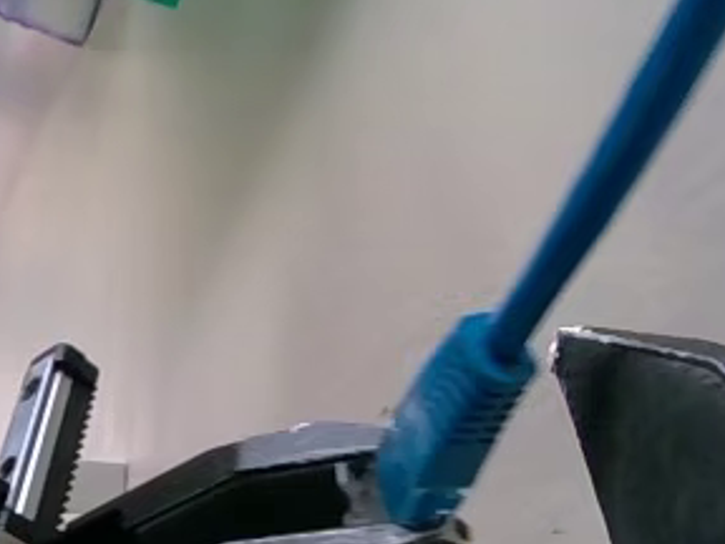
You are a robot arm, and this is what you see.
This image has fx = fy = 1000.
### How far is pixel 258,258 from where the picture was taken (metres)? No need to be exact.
The camera is 0.23 m from pixel 258,258.

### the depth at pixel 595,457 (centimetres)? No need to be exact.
About 10 cm.

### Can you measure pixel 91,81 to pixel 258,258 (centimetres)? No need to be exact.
My estimate is 20 cm.

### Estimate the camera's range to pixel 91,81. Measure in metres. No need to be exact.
That's 0.40 m.

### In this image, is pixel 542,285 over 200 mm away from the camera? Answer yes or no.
no

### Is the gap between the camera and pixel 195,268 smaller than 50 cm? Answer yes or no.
yes

